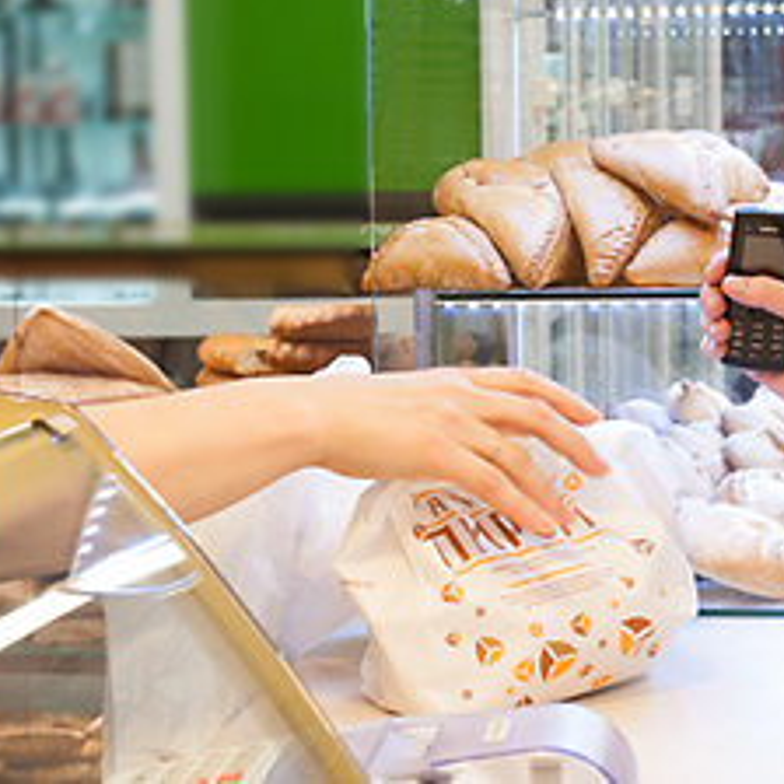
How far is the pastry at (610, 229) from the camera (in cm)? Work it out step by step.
Edge pixels: (567, 156), (611, 285)
Real size ≈ 11.8 cm
Apparent size = sqrt((611 - 567)^2 + (285 - 156)^2) = 136 px
Focal length ≈ 1480 px
Distance = focal length * real size / apparent size = 1480 * 11.8 / 136 = 128.4 cm
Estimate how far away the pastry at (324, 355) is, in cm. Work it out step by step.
Edge pixels: (266, 353), (370, 354)
Real size ≈ 10.9 cm
Apparent size = sqrt((370 - 266)^2 + (354 - 353)^2) = 104 px
Distance = focal length * real size / apparent size = 1480 * 10.9 / 104 = 155.1 cm
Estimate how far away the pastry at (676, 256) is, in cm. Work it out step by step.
Edge pixels: (624, 278), (727, 221)
Real size ≈ 10.2 cm
Apparent size = sqrt((727 - 624)^2 + (278 - 221)^2) = 118 px
Distance = focal length * real size / apparent size = 1480 * 10.2 / 118 = 127.9 cm
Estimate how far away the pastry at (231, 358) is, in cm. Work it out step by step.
Edge pixels: (197, 353), (267, 357)
Real size ≈ 7.5 cm
Apparent size = sqrt((267 - 197)^2 + (357 - 353)^2) = 70 px
Distance = focal length * real size / apparent size = 1480 * 7.5 / 70 = 158.6 cm
